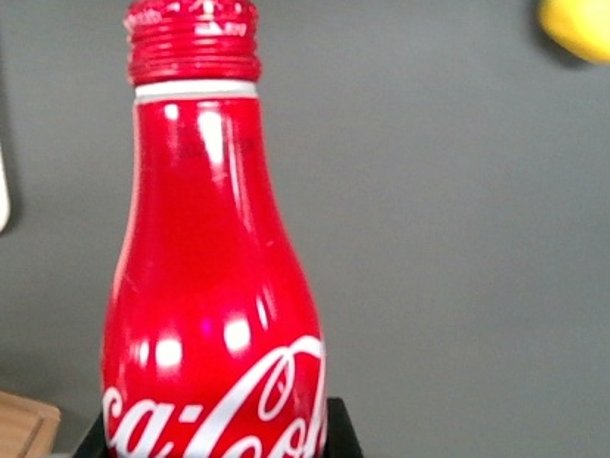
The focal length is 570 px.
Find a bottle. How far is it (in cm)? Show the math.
Location: (212, 361)
Endpoints: (112, 286), (307, 286)
Span in the image = 307 - 112 = 195 px
True span ≈ 4.2 cm
Depth = focal length × true span / span in the image = 570 × 4.2 / 195 = 12.3 cm
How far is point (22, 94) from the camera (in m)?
0.469
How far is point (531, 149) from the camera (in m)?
0.508
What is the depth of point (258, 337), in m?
0.115
